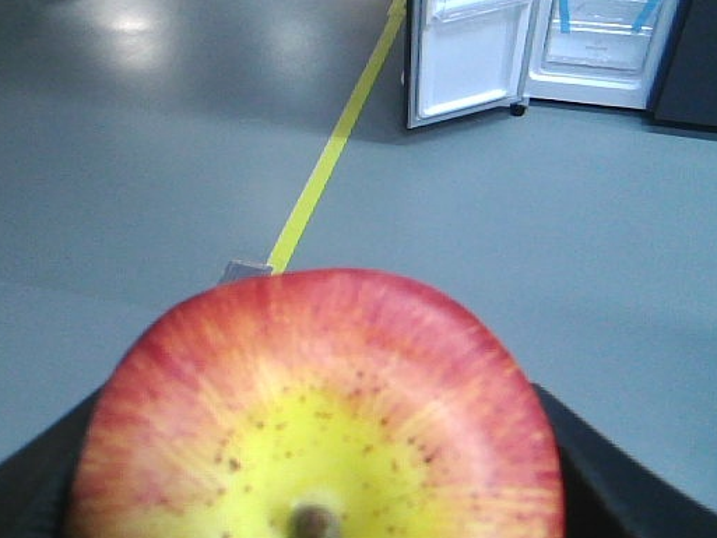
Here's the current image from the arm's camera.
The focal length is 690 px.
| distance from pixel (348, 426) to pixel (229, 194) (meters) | 1.93 |
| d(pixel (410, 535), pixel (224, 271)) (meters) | 1.70 |
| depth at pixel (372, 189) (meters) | 1.96 |
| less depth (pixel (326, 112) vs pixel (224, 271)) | pixel (224, 271) |
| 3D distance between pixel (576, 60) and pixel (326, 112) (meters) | 0.79 |
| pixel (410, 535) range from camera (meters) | 0.08 |
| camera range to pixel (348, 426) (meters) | 0.09 |
